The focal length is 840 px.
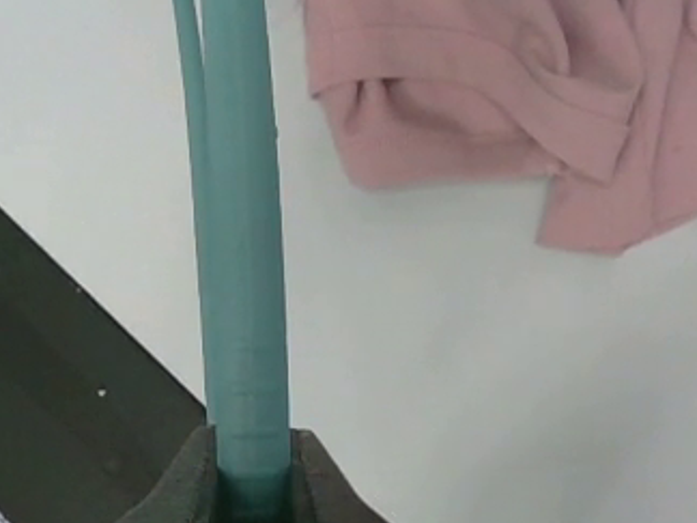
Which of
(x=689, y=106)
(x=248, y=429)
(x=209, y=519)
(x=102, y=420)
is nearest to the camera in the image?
(x=209, y=519)

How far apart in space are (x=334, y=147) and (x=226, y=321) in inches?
12.79

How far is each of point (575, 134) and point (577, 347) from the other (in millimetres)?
101

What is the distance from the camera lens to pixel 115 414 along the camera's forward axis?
0.435 metres

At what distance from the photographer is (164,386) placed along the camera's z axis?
1.430ft

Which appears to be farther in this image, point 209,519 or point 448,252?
point 448,252

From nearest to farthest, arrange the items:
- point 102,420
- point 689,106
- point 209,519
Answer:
point 209,519 < point 689,106 < point 102,420

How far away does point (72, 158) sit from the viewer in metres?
0.460

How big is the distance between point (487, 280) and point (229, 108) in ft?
1.021

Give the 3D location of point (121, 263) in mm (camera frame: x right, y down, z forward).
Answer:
(-123, 1, 449)

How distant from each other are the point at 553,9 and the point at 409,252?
0.129 metres

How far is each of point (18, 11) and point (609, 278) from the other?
352 mm

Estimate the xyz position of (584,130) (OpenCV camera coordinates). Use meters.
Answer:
(0.106, -0.058, 0.399)

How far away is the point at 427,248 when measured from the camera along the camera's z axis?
1.417ft

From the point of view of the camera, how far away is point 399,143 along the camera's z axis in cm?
41.4

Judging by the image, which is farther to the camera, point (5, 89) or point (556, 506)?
point (5, 89)

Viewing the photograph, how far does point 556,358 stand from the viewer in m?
0.418

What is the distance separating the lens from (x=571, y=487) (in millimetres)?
409

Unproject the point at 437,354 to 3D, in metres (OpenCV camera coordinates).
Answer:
(0.044, 0.047, 0.425)

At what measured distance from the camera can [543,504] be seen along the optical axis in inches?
16.12

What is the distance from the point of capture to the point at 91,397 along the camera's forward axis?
0.438m

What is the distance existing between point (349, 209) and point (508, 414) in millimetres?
130
